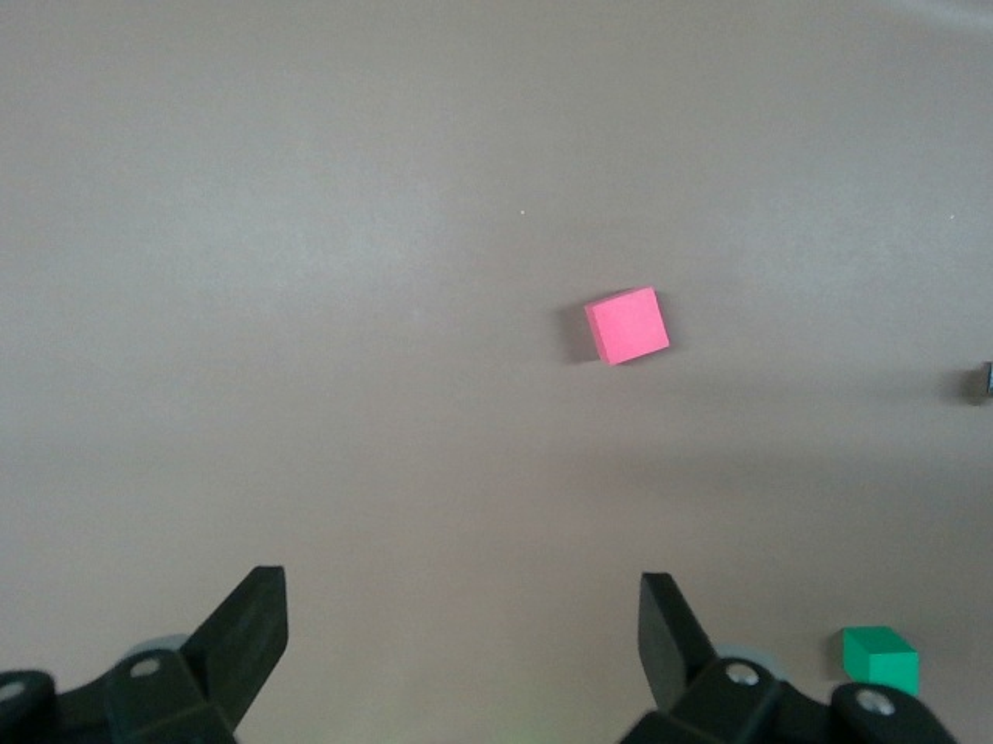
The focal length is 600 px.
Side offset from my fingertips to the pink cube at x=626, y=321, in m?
0.128 m right
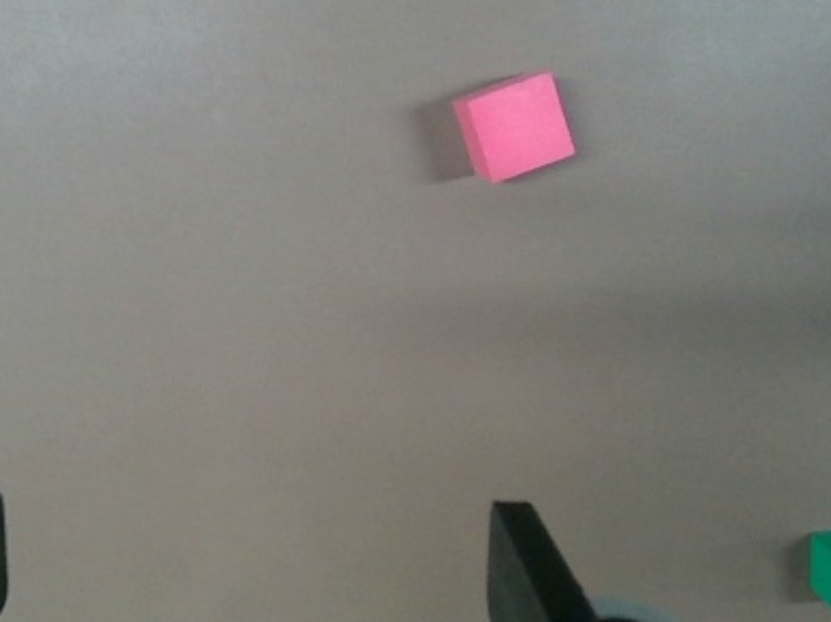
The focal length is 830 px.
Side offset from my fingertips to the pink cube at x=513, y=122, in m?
0.155 m right
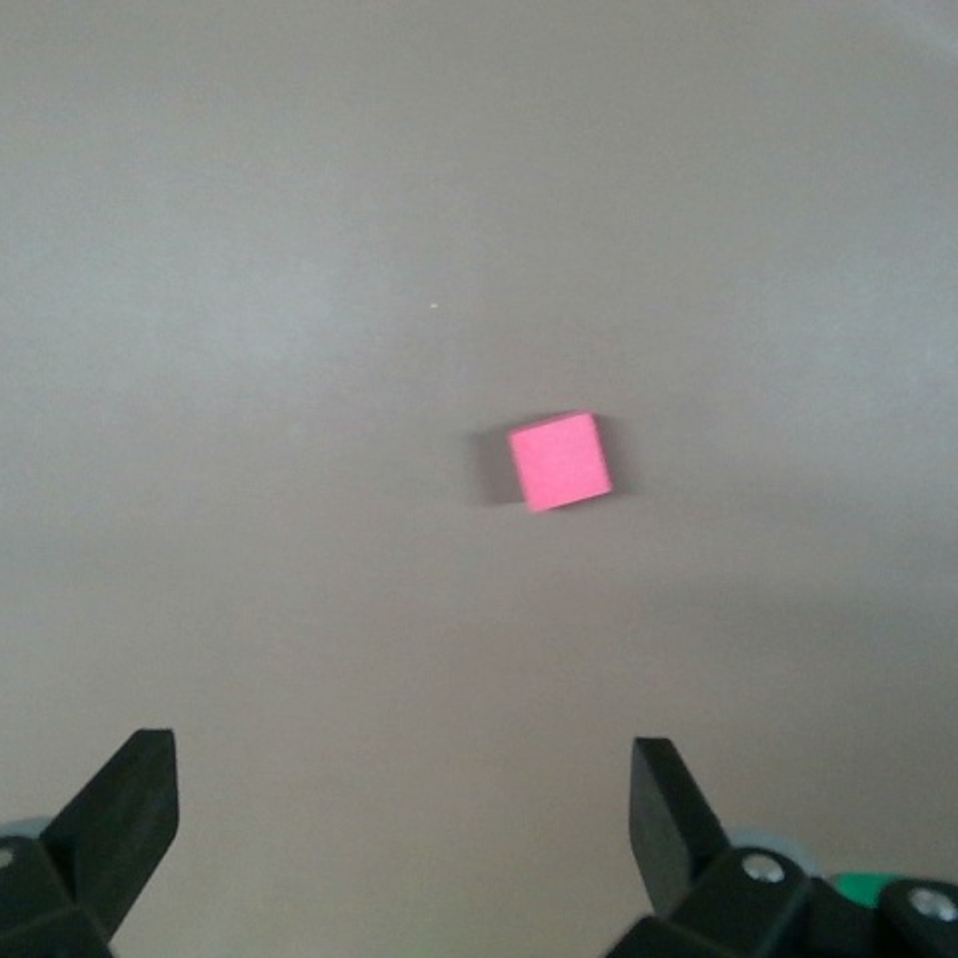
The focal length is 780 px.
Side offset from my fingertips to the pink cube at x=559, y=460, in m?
0.086 m right
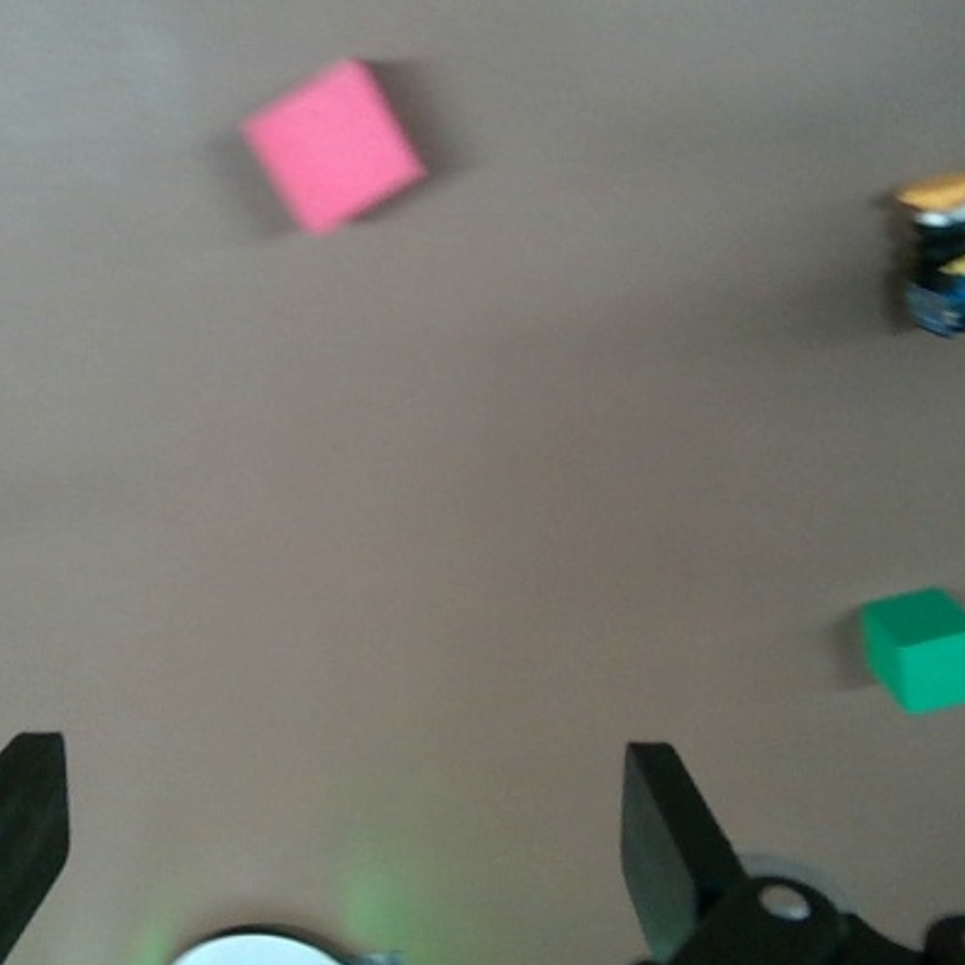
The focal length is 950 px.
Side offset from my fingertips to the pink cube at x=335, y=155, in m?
0.023 m left
